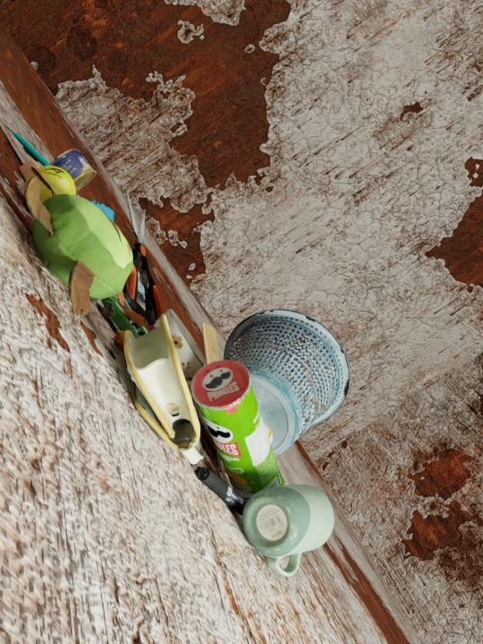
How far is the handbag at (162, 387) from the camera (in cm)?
94.4
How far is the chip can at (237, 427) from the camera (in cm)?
103.0
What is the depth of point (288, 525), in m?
0.97
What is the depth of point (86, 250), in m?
0.88
